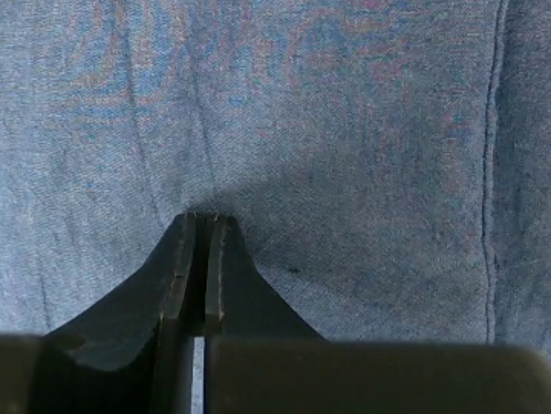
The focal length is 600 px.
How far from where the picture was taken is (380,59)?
12.2 cm

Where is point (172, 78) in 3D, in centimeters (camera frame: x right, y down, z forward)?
(-2.3, -2.9, 13.2)

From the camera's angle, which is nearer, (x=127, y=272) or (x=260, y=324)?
(x=260, y=324)

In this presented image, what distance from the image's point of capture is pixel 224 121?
133 millimetres

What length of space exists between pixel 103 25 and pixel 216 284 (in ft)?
0.224

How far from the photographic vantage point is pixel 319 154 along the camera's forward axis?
13.3 centimetres

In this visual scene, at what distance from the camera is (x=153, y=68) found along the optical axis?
0.432 feet

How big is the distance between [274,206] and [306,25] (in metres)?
0.042

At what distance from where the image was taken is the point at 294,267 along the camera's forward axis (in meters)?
0.146

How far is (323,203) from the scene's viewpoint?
0.138 metres

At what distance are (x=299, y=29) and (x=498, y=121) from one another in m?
0.044

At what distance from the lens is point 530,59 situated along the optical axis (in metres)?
0.117

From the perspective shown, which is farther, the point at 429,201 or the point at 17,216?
the point at 17,216

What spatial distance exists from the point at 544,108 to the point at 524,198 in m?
0.019

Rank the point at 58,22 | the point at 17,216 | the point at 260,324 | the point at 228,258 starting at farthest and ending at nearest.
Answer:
the point at 17,216 > the point at 58,22 > the point at 228,258 > the point at 260,324

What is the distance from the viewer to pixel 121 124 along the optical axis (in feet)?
0.458

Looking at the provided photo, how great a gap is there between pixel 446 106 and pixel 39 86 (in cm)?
9.4

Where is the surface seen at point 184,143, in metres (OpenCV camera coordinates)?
(-0.021, -0.015, 0.138)

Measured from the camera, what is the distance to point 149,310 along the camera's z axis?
0.287 feet

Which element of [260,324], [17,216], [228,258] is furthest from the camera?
[17,216]

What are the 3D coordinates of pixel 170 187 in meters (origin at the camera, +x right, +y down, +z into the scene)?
(-0.025, -0.005, 0.144)
